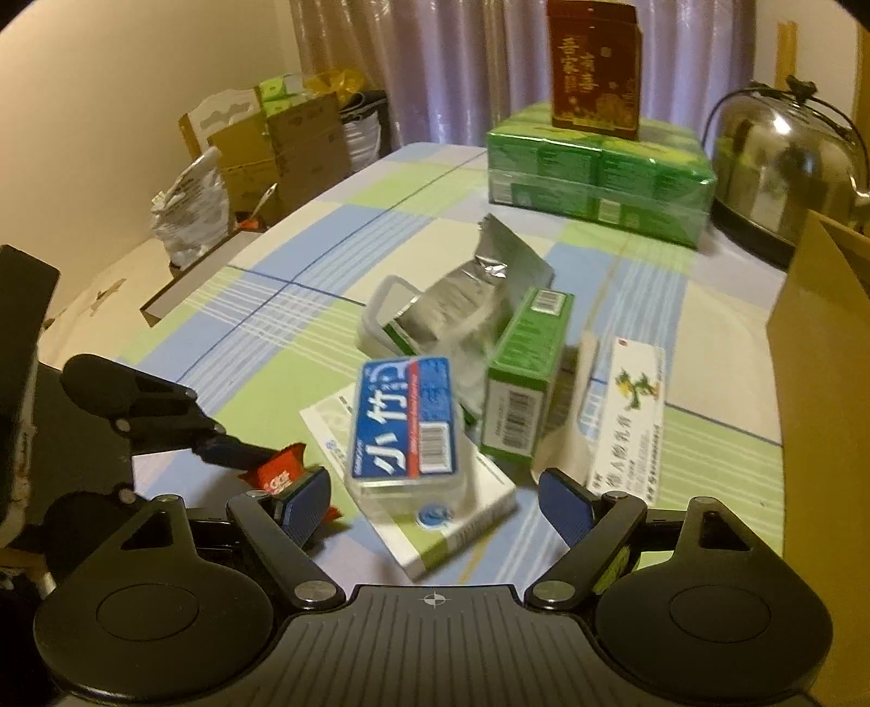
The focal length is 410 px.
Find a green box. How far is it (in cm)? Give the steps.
Pixel: (523, 366)
Edges: (489, 364), (555, 380)
Apparent size = sqrt((555 - 489)**2 + (380 - 364)**2) = 68 px
Real size ~ 3.0 cm
Distance from the camera = focal length * real size / apparent size = 410 * 3.0 / 68 = 18.1 cm
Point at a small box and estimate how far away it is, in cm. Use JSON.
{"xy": [599, 77], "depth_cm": 32.4}
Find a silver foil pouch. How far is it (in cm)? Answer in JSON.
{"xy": [460, 317], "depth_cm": 24.6}
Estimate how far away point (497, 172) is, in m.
0.420
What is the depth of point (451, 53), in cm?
108.2
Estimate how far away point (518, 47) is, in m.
0.987
